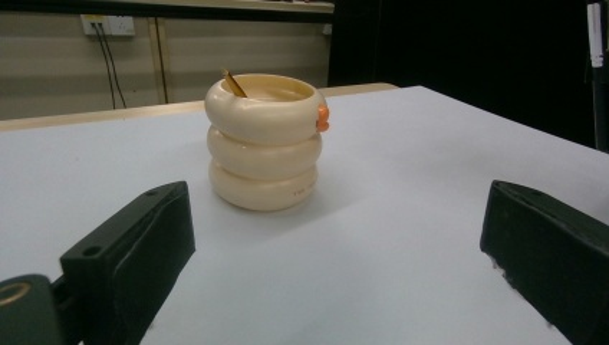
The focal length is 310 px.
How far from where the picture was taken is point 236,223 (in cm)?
26.2

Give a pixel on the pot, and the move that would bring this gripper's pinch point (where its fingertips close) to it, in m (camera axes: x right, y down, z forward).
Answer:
(265, 141), offset (-0.040, -0.031, 0.122)

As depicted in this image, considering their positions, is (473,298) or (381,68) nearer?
(473,298)

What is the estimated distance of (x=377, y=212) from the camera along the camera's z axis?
0.967 feet

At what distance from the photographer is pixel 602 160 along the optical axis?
17.76 inches

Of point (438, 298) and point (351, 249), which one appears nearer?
point (438, 298)

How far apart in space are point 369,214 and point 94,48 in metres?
1.38

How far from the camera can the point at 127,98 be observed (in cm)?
136.6

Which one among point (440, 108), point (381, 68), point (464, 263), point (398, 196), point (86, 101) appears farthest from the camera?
point (381, 68)

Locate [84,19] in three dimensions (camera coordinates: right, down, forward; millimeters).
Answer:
(-815, -565, 1139)

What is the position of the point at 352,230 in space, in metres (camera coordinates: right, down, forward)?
(0.041, 0.050, 0.269)

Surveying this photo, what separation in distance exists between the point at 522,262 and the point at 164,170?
31.4 centimetres

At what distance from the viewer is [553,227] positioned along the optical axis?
6.4 centimetres

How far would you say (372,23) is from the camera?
1.46 m

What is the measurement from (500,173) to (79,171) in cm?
47.3

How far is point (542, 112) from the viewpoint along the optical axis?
0.99 metres

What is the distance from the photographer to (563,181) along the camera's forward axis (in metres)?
0.39

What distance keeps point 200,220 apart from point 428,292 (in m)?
0.18
